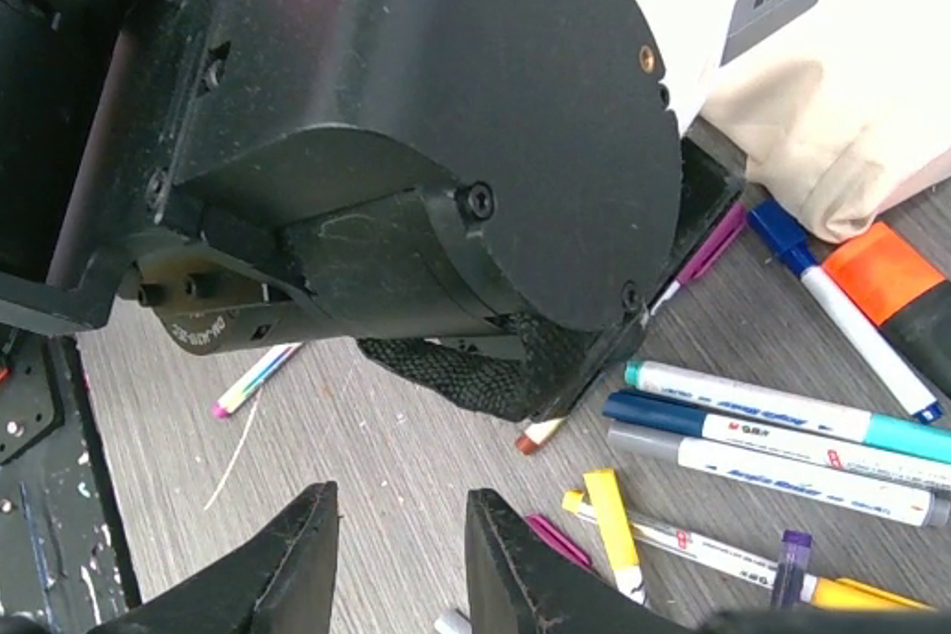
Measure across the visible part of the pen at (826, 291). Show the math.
Real span: about 10.6 cm
Opposite edges: (759, 204), (929, 422)
Span in pixels = sqrt((929 - 759)^2 + (422 - 204)^2) = 276 px
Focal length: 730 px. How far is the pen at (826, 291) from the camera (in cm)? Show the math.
Depth = focal length * real span / span in pixels = 730 * 10.6 / 276 = 28.0 cm
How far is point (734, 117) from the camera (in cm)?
29.2
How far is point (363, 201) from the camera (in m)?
0.109
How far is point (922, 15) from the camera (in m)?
0.247
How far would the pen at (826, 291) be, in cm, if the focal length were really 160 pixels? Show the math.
Depth = focal length * real span / span in pixels = 160 * 10.6 / 276 = 6.1 cm
